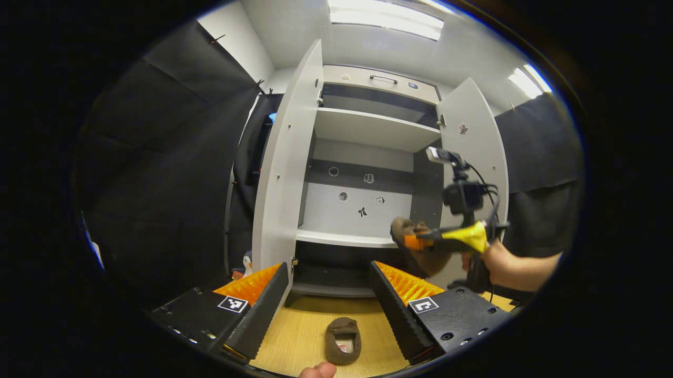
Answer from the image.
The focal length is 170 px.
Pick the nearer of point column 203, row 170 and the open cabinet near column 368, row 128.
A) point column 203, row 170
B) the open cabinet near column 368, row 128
B) the open cabinet near column 368, row 128
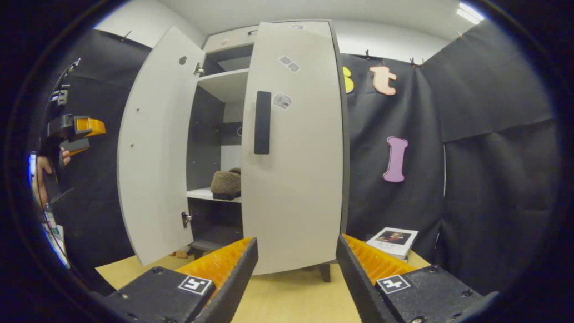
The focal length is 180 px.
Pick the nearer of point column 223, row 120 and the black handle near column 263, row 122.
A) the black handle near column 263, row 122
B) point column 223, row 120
A) the black handle near column 263, row 122
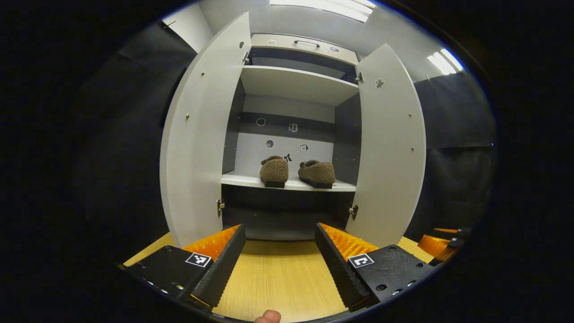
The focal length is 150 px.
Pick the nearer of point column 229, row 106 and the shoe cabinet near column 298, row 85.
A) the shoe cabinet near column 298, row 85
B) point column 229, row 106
B) point column 229, row 106
